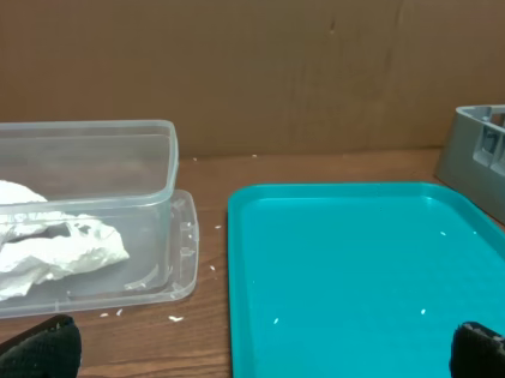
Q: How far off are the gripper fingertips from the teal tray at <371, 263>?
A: About 31.9 cm.
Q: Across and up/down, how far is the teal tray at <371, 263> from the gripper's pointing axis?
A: Right: 10.5 cm, then down: 16.0 cm.
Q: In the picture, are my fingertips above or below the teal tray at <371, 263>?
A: Below.
